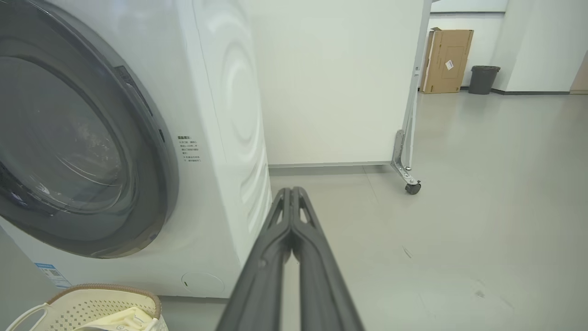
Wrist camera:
Input: dist the dark bin @ column 483, row 79 to the caster @ column 411, row 187? Reply in plain English.
Output: Straight-line distance, the dark bin @ column 483, row 79 to the caster @ column 411, row 187: 273.4 cm.
Input: Quick one: the caster @ column 411, row 187 nearer the lens than the dark bin @ column 483, row 79? (Y/N)
Output: Y.
Input: How much further from the lens than point column 426, row 264 is point column 279, row 111? Answer in a sentence.
Output: The difference in camera distance, point column 279, row 111 minus point column 426, row 264, is 31.7 cm.
Input: Camera distance of the cardboard box @ column 445, row 55? Answer in a sentence.
Output: The cardboard box @ column 445, row 55 sits 268.7 cm from the camera.
